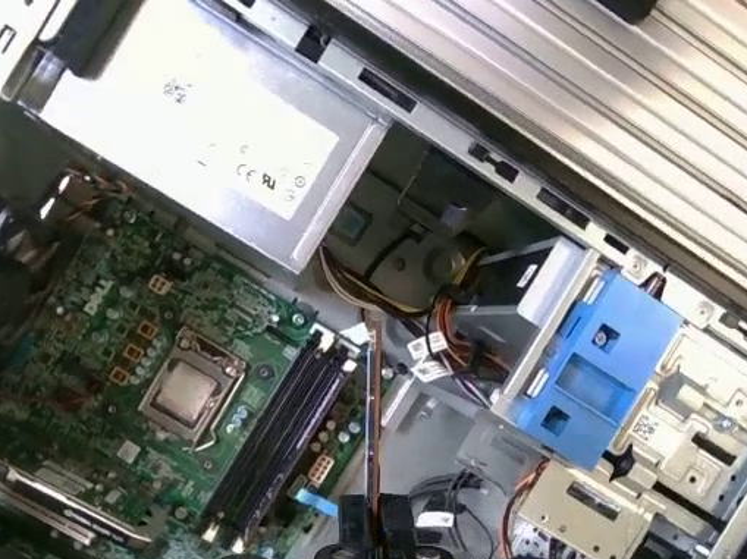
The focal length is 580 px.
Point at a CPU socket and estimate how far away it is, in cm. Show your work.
Pixel: (198, 380)
Endpoints: (169, 430), (217, 346)
Apparent size = √((217 − 169)² + (430 − 346)²) = 97 px
Actual size ≈ 6.6 cm
Distance = focal length × actual size ÷ apparent size = 580 × 6.6 ÷ 97 = 39.5 cm
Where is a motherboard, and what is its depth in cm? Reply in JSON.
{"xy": [146, 440], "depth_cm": 39.8}
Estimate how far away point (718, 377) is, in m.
0.272
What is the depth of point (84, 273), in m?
0.387
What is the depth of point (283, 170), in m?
0.252
